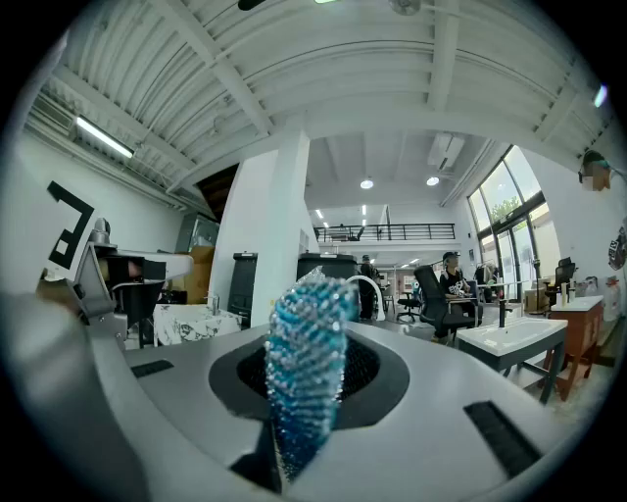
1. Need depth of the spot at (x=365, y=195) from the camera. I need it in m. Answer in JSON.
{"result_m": 6.01}
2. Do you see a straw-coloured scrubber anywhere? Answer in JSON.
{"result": false}
